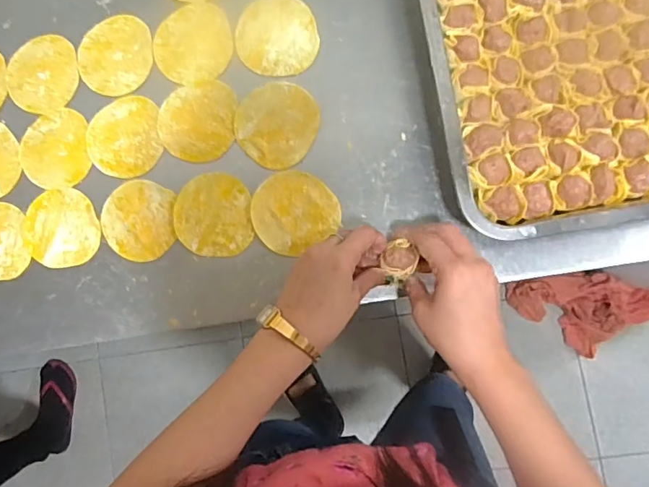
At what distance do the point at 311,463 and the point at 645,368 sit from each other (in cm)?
114.9

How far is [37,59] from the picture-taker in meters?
0.483

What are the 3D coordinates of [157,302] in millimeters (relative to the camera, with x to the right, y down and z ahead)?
(-168, 59, 463)

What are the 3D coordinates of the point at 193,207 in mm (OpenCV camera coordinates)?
(-133, -36, 474)

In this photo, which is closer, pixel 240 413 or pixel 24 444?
pixel 240 413

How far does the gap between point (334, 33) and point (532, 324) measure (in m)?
0.976

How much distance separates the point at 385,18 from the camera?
512 millimetres

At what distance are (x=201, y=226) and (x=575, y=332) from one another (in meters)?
1.063

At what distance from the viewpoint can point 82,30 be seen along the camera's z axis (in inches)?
19.32

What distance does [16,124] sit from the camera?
47.4 centimetres

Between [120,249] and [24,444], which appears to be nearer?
[120,249]

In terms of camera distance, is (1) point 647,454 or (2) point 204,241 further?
(1) point 647,454

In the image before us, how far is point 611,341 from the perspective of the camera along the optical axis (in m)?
1.239

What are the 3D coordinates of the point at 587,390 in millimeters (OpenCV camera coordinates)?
(597, 347, 1248)

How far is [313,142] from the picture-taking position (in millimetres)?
488

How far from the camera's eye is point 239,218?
1.555 feet

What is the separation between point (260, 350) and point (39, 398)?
105.9 cm

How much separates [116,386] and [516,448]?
3.586ft

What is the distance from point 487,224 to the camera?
0.441 metres

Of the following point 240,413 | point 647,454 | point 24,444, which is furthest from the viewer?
point 647,454

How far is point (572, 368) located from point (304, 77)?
106.4 cm

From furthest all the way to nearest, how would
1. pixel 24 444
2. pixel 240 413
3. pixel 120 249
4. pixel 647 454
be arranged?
pixel 647 454, pixel 24 444, pixel 120 249, pixel 240 413

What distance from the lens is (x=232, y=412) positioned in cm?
35.1
